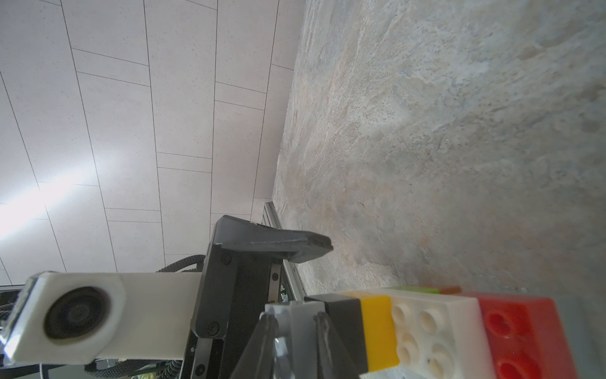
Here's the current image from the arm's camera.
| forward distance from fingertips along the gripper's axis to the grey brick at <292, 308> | 1.0 cm. |
